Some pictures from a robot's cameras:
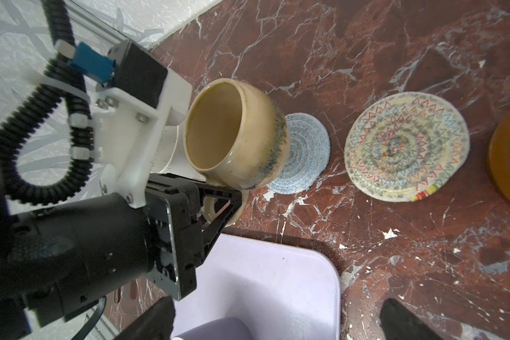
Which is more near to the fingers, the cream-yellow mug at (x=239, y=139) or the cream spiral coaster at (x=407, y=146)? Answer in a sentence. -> Given the cream-yellow mug at (x=239, y=139) and the cream spiral coaster at (x=407, y=146), the closer one to the gripper is the cream-yellow mug.
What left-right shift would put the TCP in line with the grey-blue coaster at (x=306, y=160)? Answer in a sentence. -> Laterally, the grey-blue coaster at (x=306, y=160) lies away from the gripper tips by 0.05 metres right.
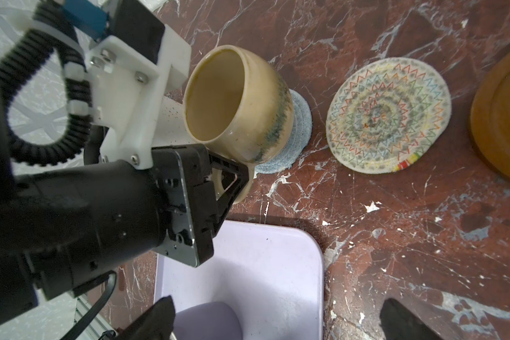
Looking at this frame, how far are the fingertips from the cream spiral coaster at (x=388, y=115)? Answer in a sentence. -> The straight-line distance between the gripper tips and the cream spiral coaster at (x=388, y=115) is 0.19 metres.
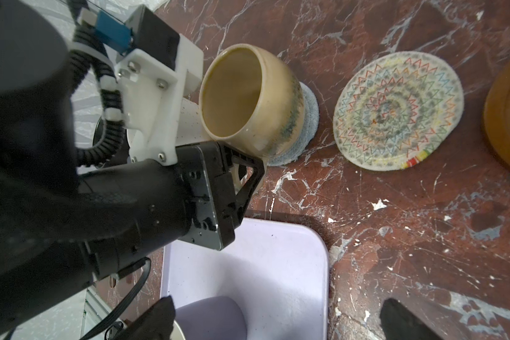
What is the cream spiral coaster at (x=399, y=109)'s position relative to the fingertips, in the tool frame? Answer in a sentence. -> In the end effector's own frame, reaching the cream spiral coaster at (x=399, y=109) takes a move of 0.12 metres right, 0.06 metres up and 0.14 metres forward.
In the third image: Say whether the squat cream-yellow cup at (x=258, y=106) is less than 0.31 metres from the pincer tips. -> Yes
